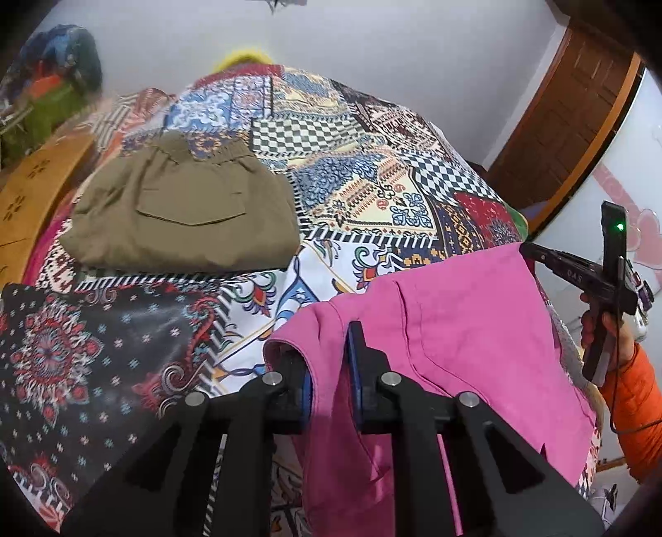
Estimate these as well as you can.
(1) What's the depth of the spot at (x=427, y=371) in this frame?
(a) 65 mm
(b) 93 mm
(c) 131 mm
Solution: (c) 131 mm
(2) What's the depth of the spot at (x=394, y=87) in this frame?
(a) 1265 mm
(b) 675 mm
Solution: (a) 1265 mm
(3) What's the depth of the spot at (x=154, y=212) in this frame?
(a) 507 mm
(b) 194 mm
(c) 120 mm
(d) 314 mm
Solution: (b) 194 mm
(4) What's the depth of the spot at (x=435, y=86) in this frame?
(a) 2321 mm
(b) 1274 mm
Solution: (b) 1274 mm
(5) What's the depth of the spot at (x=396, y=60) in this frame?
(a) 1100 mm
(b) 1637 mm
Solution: (a) 1100 mm
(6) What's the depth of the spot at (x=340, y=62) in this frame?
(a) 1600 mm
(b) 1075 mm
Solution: (b) 1075 mm
